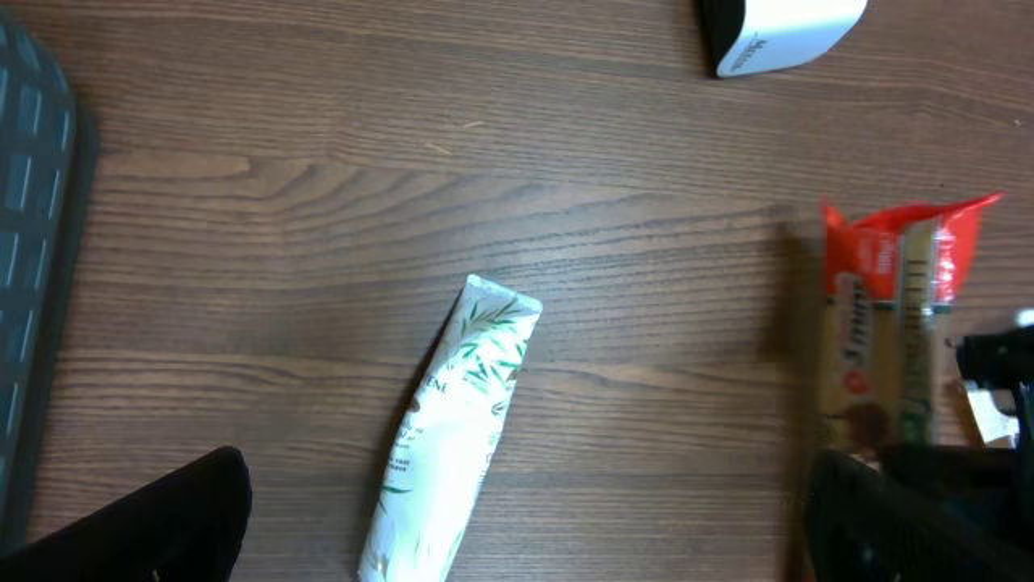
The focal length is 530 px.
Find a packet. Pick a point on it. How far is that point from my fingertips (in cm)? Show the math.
Where the fingertips would meet: at (514, 478), depth ≈ 9.5 cm
Packet: at (446, 438), depth ≈ 29.2 cm
Ahead = object depth − fingertip depth = 29.2 − 9.5 = 19.7 cm
Right of the fingertips ≈ -4.0 cm
Down from the fingertips ≈ 4.7 cm
Total distance = √(ahead² + right² + down²) = √(19.7² + (-4.0)² + 4.7²) = 20.6 cm
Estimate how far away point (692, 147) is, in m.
0.372
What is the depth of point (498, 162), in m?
0.349
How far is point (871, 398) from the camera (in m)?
0.302
